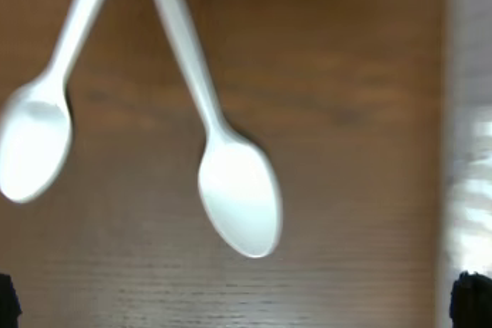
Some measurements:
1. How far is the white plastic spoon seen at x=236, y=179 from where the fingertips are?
It measures 0.151 meters.
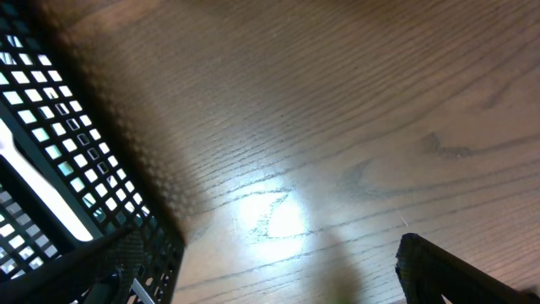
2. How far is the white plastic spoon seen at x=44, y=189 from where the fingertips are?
It measures 0.247 meters.
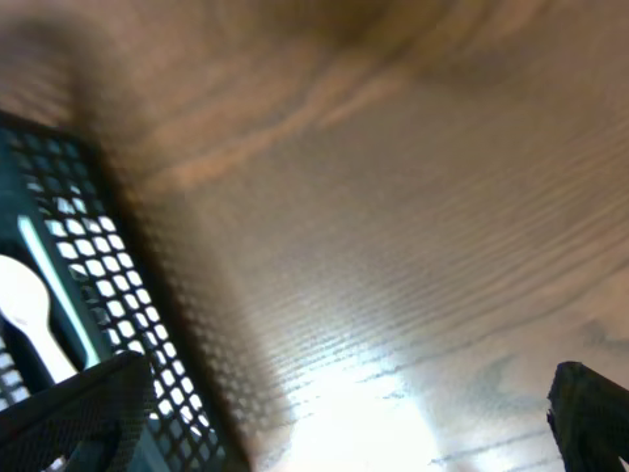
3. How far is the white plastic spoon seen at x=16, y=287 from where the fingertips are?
It measures 0.283 meters.
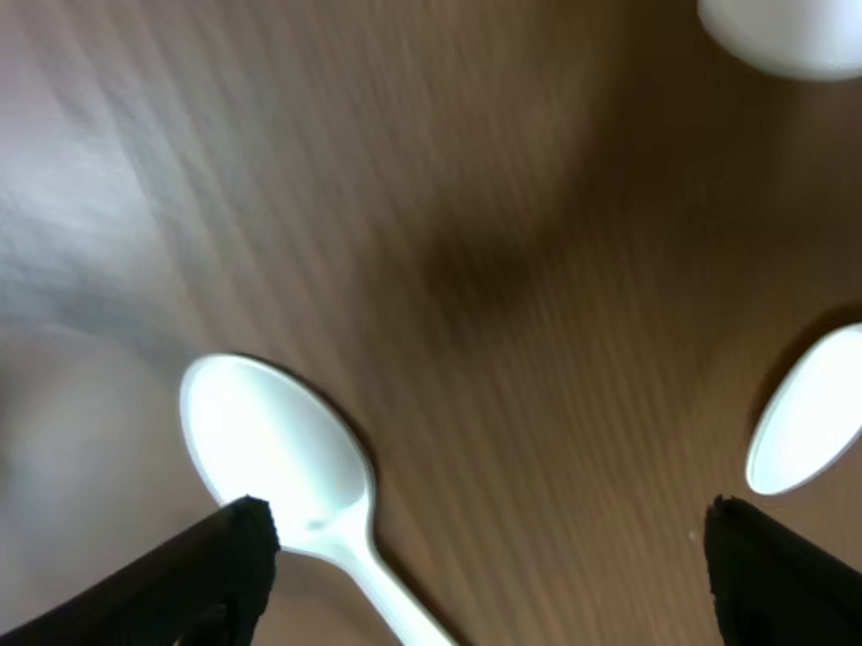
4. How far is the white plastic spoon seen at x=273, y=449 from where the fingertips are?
It measures 0.072 meters.
